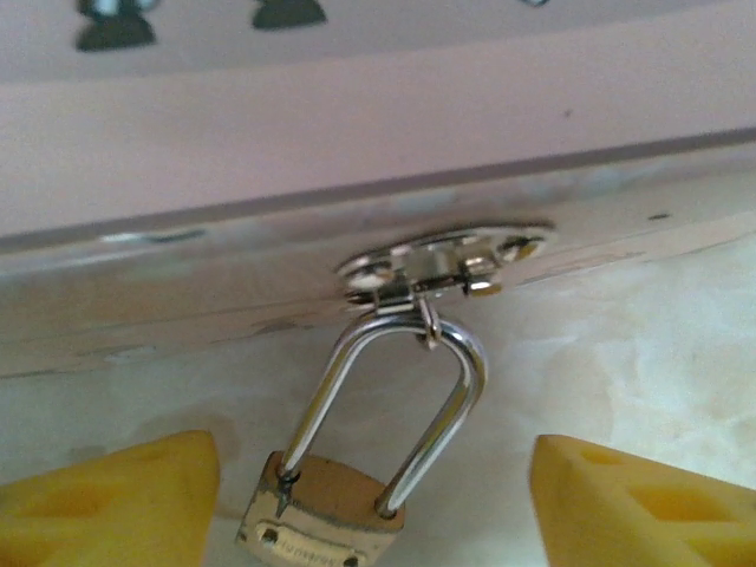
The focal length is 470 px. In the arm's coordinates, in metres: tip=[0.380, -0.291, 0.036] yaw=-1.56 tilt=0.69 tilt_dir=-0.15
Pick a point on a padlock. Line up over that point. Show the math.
Padlock: at (317, 520)
Where the gripper would land: (361, 444)
Offset right in the image: about -0.011 m
Offset up in the image: about -0.011 m
Image right, in the arm's axes = (cos(yaw), sin(yaw)) = (cos(-1.56), sin(-1.56)) = (0.011, -1.000)
Image up, in the arm's axes = (-sin(yaw), cos(yaw)) = (1.000, 0.011)
Move = offset right * image right + offset up * image up = -0.011 * (0.011, -1.000) + (-0.011) * (1.000, 0.011) = (-0.011, 0.011) m
New position = tip + move = (0.380, -0.291) + (-0.011, 0.011) = (0.369, -0.280) m
Distance to move = sqrt((-0.011)^2 + 0.011^2) = 0.016 m
Lined up before moving (within 0.02 m)? 0.016 < 0.02, so yes
